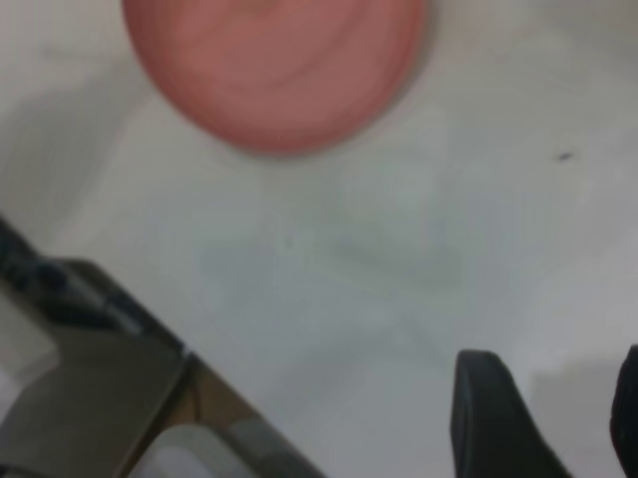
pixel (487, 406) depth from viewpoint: 10.0 centimetres
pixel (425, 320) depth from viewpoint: 37.2 centimetres
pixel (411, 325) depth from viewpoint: 37.4 centimetres
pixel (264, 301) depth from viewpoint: 41.4 centimetres
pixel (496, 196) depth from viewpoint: 37.3 centimetres
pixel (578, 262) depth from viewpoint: 34.8 centimetres
